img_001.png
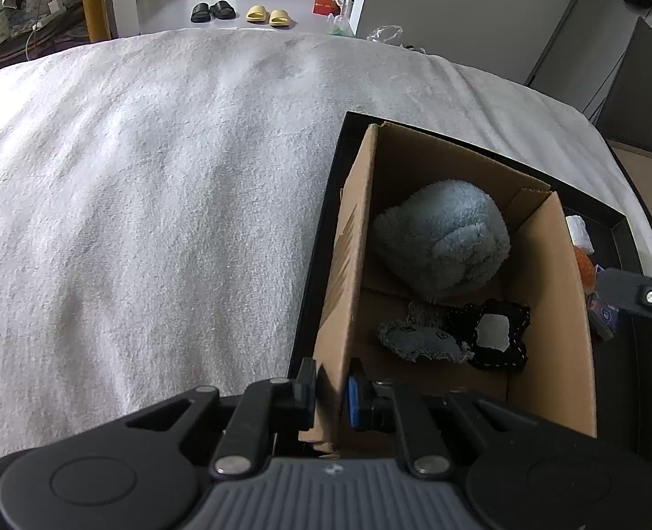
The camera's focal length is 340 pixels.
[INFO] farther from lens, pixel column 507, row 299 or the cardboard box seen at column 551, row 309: pixel column 507, row 299
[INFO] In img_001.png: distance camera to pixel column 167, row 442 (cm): 6.1
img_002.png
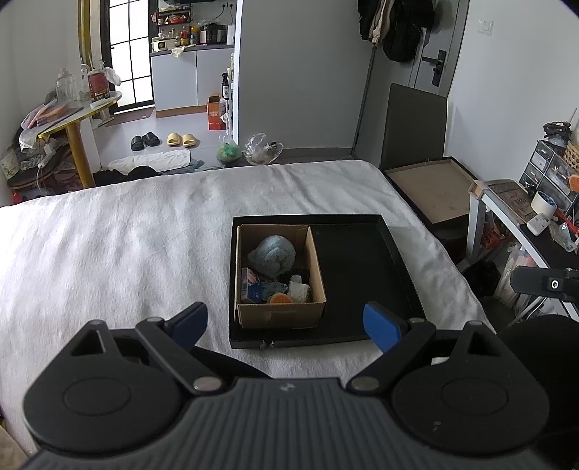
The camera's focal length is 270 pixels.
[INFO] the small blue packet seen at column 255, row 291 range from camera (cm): 49.0
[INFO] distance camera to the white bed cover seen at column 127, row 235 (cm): 64.4
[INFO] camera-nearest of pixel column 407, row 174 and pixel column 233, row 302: pixel column 233, row 302
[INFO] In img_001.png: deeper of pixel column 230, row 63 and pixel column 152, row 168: pixel column 230, row 63
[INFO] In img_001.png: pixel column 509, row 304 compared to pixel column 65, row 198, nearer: pixel column 509, row 304
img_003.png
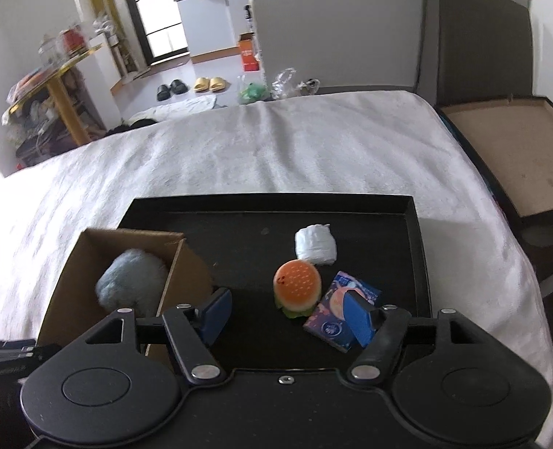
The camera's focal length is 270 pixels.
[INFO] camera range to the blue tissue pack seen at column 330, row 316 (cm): 24.7
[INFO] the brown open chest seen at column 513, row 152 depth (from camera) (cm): 36.8
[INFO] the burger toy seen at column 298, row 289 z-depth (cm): 26.0
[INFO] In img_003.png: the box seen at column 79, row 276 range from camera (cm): 24.9
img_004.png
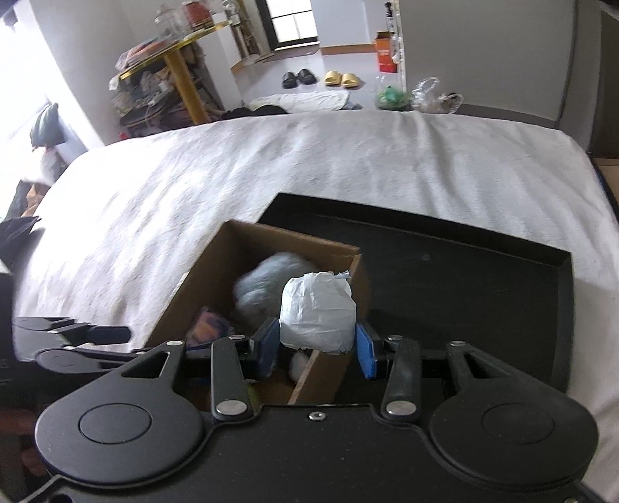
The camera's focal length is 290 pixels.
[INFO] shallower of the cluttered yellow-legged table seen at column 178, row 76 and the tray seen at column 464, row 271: tray
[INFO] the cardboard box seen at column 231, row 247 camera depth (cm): 30.2
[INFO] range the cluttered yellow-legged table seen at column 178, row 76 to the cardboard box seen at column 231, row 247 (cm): 109.0
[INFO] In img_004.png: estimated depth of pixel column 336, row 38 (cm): 201.1
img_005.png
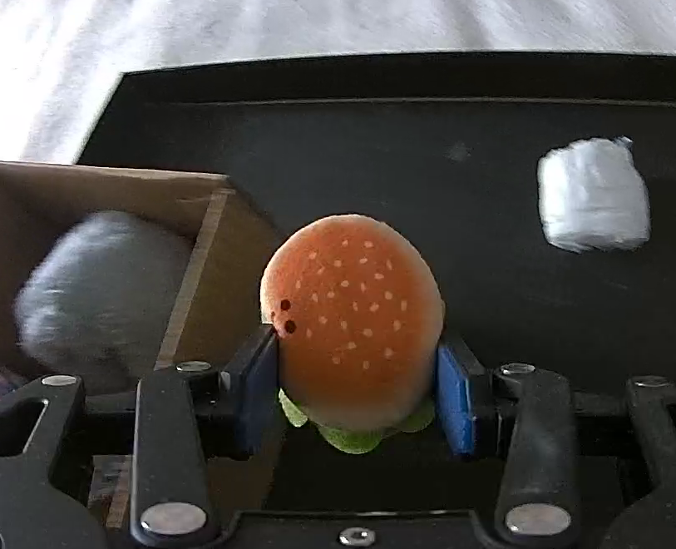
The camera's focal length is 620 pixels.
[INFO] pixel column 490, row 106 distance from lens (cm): 28.9
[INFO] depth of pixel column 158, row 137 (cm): 36.4
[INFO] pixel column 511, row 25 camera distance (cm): 31.8
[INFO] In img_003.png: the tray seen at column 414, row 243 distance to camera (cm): 28.6
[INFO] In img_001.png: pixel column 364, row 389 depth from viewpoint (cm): 10.3
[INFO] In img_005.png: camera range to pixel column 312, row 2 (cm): 38.5
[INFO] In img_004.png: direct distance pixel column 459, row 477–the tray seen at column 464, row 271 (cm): 30.3
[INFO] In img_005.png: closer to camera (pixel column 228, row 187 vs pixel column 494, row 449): pixel column 494, row 449
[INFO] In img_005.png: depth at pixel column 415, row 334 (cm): 12.4
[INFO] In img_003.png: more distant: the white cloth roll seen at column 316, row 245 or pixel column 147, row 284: white cloth roll seen at column 316, row 245
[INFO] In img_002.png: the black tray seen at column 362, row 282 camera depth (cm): 58.5
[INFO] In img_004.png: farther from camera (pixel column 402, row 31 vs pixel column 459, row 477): pixel column 402, row 31
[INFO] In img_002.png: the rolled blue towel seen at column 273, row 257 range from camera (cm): 52.0
